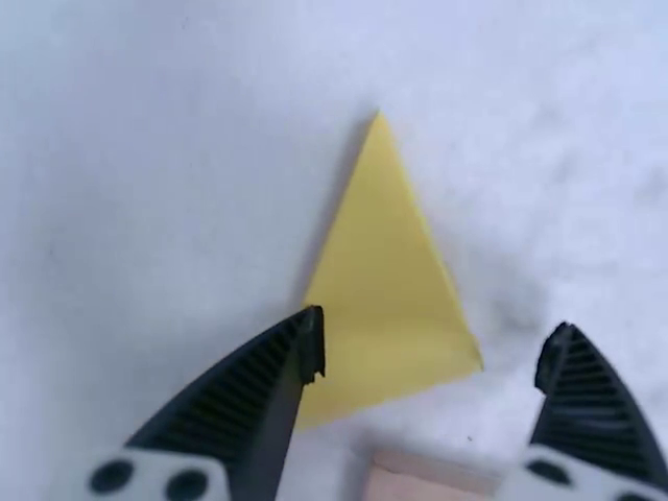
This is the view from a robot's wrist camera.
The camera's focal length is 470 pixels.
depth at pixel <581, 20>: 12.6 cm.
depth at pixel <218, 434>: 8.6 cm.
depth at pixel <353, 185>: 14.5 cm.
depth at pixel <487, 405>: 15.2 cm.
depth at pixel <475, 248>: 14.4 cm.
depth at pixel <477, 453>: 15.4 cm.
